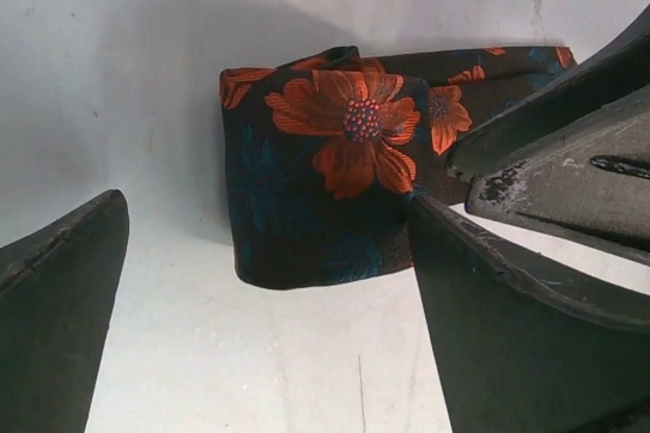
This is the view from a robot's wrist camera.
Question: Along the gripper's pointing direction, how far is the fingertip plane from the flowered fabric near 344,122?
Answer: That'd be 1.5 cm.

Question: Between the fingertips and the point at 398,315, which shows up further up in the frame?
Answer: The fingertips are further up in the frame.

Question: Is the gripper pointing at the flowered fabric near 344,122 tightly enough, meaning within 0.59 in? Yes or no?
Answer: No.

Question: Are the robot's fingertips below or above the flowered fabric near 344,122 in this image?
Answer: The robot's fingertips appear below the flowered fabric near 344,122 in the image.

